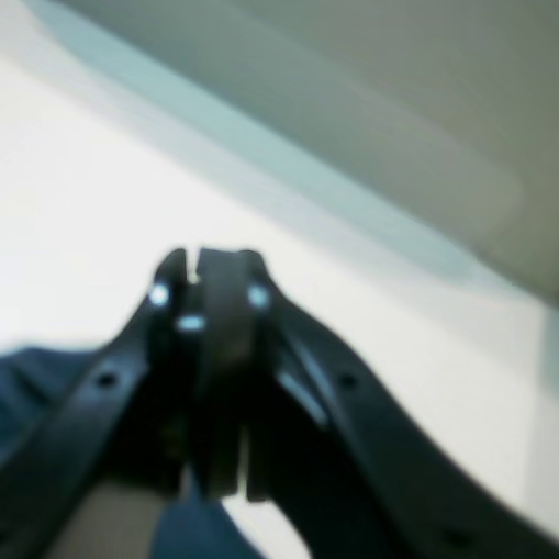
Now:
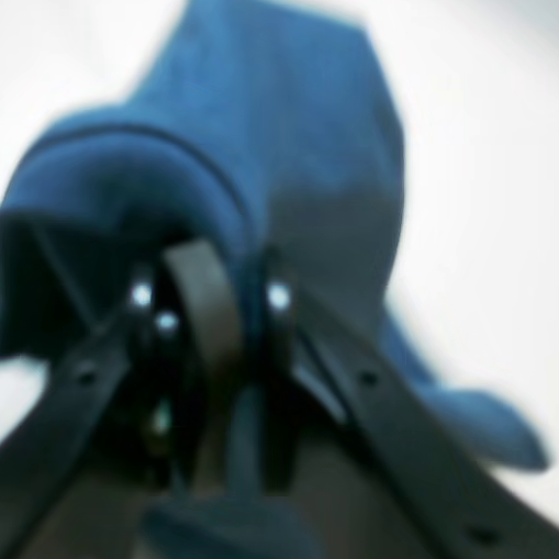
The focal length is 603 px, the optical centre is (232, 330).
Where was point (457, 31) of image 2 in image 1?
[242, 241]
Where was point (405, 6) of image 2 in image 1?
[198, 222]
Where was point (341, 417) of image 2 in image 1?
on the gripper
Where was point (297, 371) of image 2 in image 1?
on the gripper
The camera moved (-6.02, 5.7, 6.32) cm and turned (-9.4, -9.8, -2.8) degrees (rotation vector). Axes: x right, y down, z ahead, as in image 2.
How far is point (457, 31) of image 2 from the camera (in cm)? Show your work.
In image 1: (242, 241)
Lens distortion: small
Corrected for the turn = (242, 241) rotated by (9.4, 9.8, 2.8) degrees = (356, 137)
Shift in y = 137 - 31 = 106 px
Pixels from centre = 137 - 330 = -193 px
Depth = (focal length * move down - pixels from centre * move ahead) / shift = (603 * 5.7 - (-193) * 6.32) / 106 = (3437.1 - (-1219.76)) / 106 = 4656.86 / 106 = 43.9 cm
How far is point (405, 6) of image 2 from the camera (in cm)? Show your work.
In image 1: (198, 222)
Lens distortion: small
Corrected for the turn = (198, 222) rotated by (9.4, 9.8, 2.8) degrees = (311, 116)
Shift in y = 116 - 6 = 110 px
Pixels from centre = 116 - 330 = -214 px
Depth = (focal length * move down - pixels from centre * move ahead) / shift = (603 * 5.7 - (-214) * 6.32) / 110 = (3437.1 - (-1352.48)) / 110 = 4789.58 / 110 = 43.5 cm
